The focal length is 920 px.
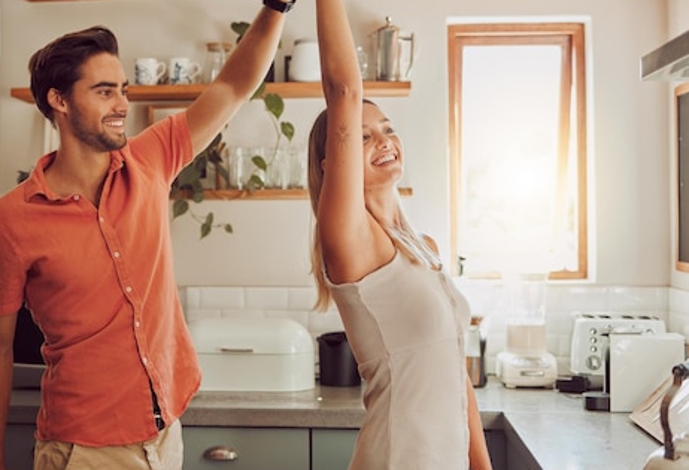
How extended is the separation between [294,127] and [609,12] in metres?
1.17

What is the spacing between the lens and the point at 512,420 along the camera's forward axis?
253 centimetres

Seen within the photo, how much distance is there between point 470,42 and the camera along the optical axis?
3334 millimetres

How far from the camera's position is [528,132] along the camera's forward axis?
3.44 m

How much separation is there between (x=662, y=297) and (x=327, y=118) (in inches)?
78.3

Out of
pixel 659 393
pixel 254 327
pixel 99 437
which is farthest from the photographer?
pixel 254 327

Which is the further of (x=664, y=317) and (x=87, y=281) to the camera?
(x=664, y=317)

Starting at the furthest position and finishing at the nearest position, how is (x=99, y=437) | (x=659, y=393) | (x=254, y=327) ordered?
(x=254, y=327), (x=659, y=393), (x=99, y=437)

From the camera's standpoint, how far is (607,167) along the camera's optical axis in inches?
128

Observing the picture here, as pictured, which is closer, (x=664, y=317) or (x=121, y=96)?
(x=121, y=96)

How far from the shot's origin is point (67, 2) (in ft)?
10.8

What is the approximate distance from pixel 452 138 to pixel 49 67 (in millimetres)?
1734

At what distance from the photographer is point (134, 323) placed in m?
1.93

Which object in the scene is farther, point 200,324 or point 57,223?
point 200,324

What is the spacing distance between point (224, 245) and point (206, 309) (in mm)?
238

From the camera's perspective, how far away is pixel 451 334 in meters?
1.70

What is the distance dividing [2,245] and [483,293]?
183 centimetres

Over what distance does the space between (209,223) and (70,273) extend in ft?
4.27

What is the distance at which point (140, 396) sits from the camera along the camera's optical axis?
1.94 m

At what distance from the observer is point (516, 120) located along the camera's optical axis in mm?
3454

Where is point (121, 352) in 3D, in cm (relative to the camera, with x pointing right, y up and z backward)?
(-47, -25, -193)

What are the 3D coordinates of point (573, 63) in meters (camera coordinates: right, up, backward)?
(0.82, 0.62, -3.32)

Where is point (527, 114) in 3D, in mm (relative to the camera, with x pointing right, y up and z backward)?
(681, 451, -3447)
